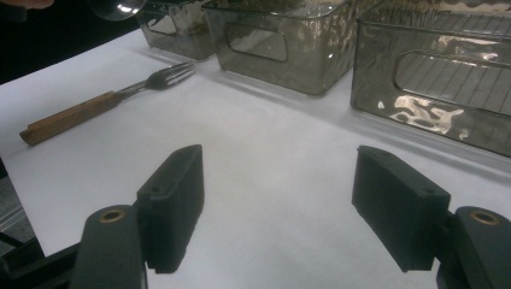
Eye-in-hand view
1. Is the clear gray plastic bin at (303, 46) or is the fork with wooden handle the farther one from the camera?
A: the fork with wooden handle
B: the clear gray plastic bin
A
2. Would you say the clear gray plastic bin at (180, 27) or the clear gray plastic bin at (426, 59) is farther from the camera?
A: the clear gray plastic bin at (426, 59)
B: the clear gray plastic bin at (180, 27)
B
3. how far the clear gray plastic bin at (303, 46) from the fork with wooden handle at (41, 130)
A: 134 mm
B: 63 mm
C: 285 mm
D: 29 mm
C
